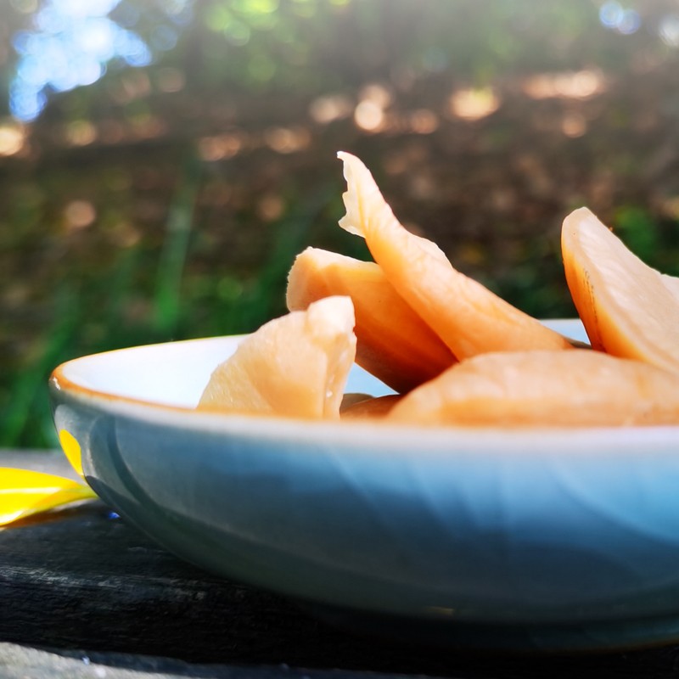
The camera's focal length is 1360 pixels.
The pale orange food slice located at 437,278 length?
About 2.0 inches
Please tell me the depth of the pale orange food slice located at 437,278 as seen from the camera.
About 8.9 inches
